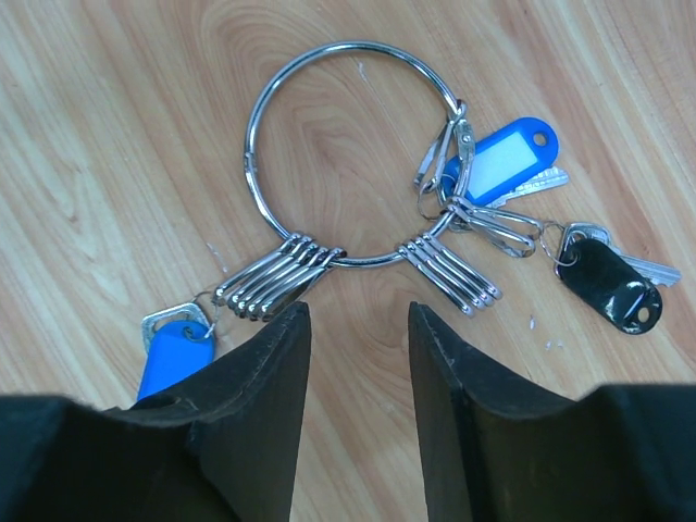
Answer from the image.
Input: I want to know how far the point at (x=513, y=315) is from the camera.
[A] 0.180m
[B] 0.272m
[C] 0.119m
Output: A
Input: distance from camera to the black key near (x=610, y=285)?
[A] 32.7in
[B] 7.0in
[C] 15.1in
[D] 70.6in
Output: B
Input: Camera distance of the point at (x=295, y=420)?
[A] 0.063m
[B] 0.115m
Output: B
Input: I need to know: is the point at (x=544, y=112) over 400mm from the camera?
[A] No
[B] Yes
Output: A
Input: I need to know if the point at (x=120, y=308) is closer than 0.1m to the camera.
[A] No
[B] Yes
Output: A
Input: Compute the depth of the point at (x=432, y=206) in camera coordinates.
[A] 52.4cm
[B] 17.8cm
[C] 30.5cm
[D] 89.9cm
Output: B
